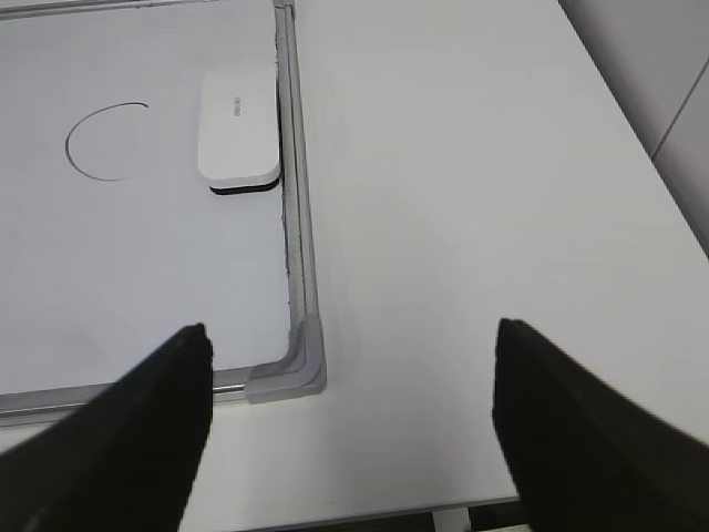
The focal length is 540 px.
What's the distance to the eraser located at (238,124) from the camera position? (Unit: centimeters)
It's about 42.4 cm away.
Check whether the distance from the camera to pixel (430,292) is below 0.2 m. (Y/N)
N
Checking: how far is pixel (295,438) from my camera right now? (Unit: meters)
The camera is 0.314 m from pixel (295,438).
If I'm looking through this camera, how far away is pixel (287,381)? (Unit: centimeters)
It's roughly 31.7 cm from the lens.
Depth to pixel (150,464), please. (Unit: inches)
It's 3.5 in away.
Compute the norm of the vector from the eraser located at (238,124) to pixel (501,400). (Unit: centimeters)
35.6 cm
